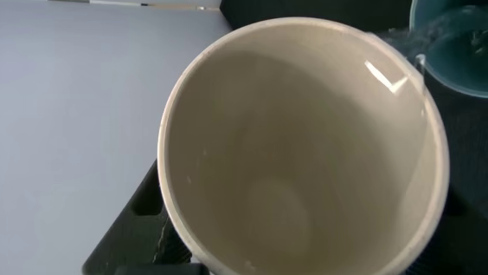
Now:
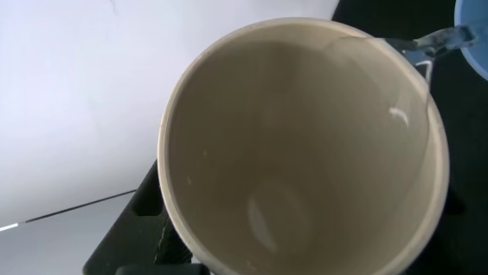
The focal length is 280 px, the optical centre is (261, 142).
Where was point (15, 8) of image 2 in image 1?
out of view
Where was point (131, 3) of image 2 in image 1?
out of view
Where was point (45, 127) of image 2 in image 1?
out of view
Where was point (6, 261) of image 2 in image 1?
out of view
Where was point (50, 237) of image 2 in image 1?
out of view
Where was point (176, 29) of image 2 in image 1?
out of view
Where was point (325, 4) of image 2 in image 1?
out of view
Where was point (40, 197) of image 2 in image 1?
out of view
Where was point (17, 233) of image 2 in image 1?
out of view
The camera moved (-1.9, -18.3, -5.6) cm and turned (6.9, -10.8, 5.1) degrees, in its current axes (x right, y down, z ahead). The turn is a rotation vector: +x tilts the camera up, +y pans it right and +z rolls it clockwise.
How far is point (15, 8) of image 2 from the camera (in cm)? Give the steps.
Same point in image 1: out of view, so can't triangulate
Estimated depth: about 22.4 cm
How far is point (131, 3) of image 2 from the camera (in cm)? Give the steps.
Same point in image 1: out of view, so can't triangulate
Estimated depth: about 24.6 cm
